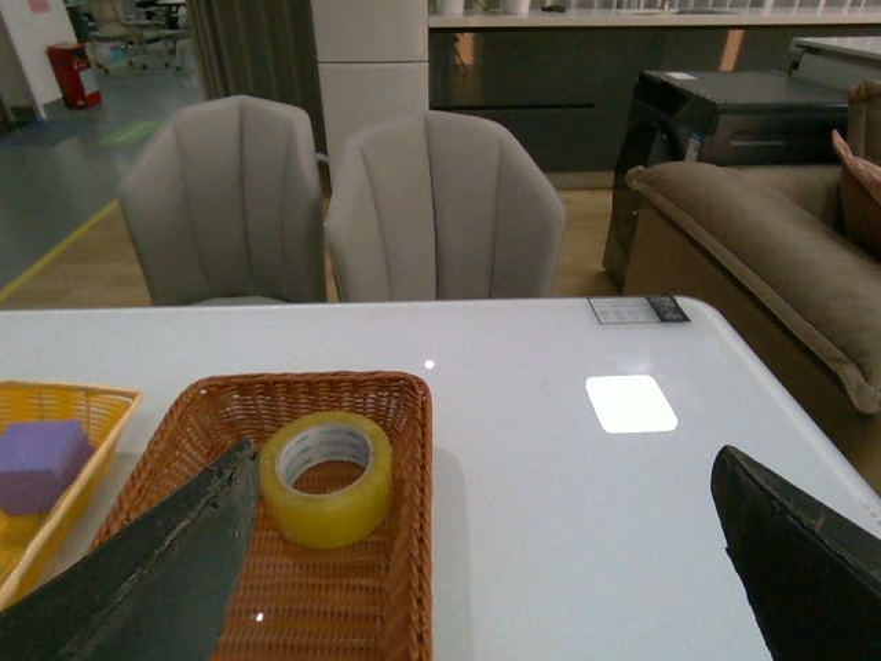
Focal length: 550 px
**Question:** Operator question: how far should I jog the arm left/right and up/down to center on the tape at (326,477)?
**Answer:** The offset is 4.6 inches to the left and 12.0 inches down.

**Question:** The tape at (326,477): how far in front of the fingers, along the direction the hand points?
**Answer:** I'd say 12.0 inches.

